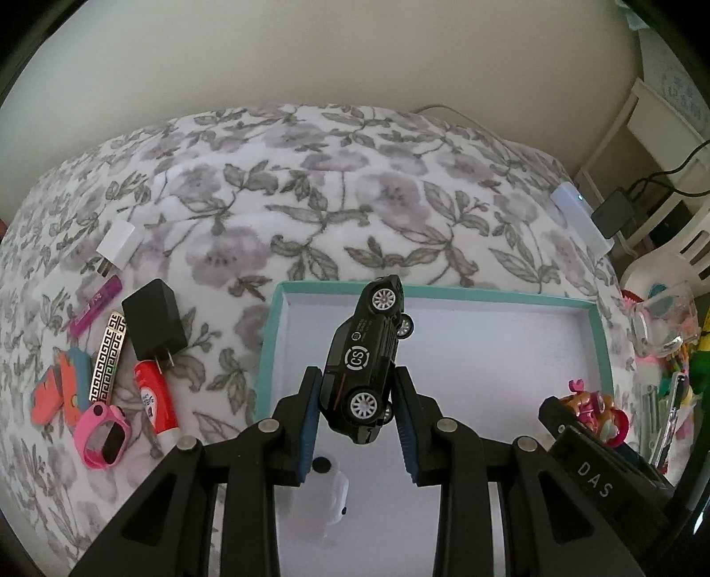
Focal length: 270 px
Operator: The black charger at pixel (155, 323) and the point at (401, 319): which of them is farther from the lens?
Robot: the black charger at pixel (155, 323)
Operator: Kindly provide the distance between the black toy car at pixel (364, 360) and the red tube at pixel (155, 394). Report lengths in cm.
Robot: 15.1 cm
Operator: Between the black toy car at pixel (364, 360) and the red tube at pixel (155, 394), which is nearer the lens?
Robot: the black toy car
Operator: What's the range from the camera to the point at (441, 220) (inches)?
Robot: 9.7 in
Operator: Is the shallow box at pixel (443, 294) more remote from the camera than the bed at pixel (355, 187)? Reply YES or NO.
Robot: NO
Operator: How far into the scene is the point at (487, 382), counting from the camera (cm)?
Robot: 18.5 cm
